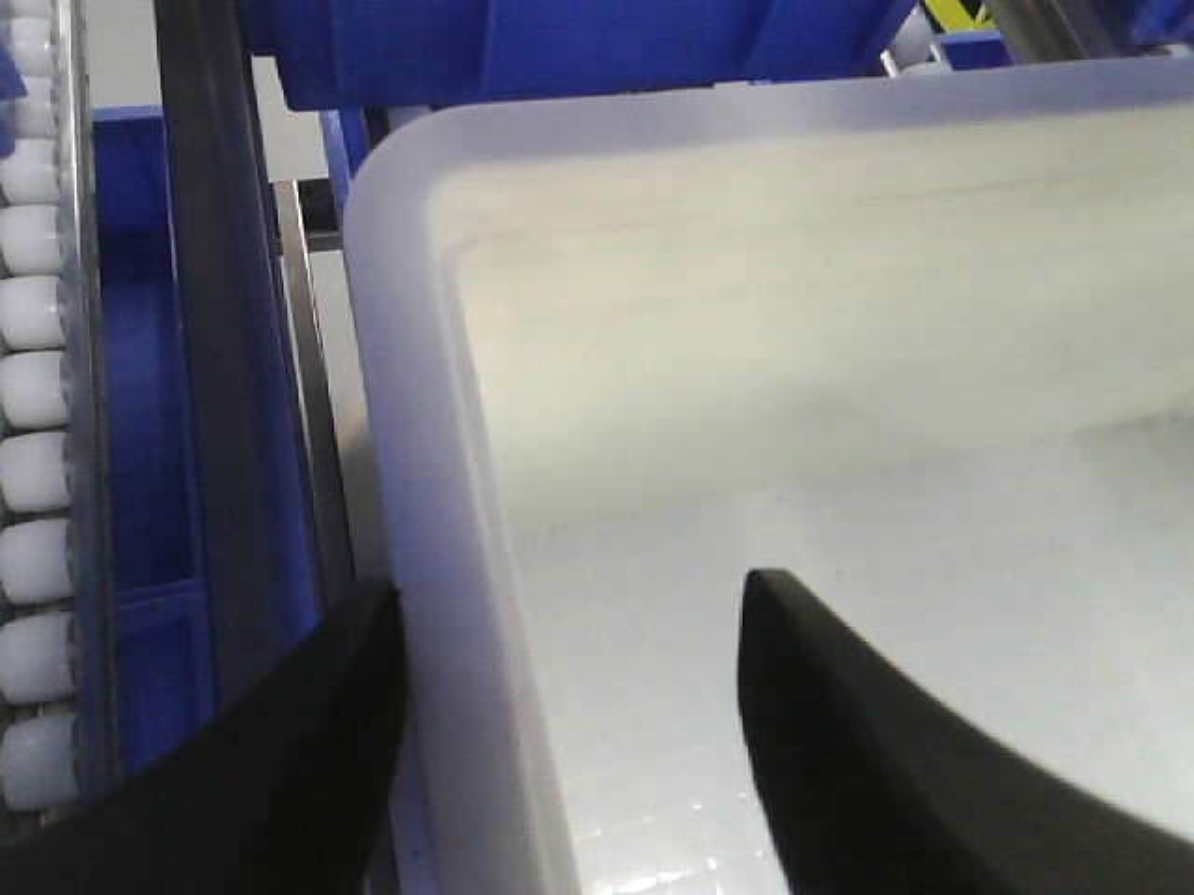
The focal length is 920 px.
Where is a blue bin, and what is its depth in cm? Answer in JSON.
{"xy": [349, 55], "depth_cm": 42.1}
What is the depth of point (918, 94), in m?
0.19
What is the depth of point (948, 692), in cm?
35.5
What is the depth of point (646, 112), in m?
0.18
